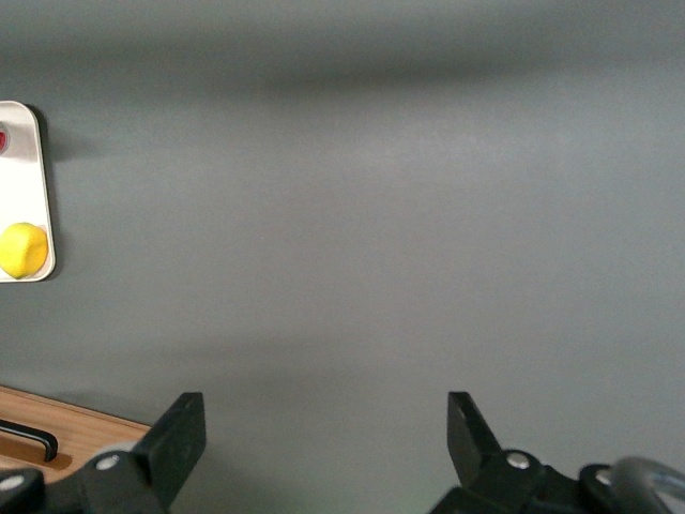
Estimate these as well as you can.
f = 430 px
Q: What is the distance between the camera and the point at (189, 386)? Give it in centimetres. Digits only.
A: 65.1
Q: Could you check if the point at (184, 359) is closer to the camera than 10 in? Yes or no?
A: No.
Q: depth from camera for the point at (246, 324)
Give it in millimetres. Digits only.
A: 635
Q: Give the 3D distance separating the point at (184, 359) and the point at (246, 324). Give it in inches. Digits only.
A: 4.3
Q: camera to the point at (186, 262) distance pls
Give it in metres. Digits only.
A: 0.621
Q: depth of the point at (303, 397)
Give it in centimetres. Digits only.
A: 64.9
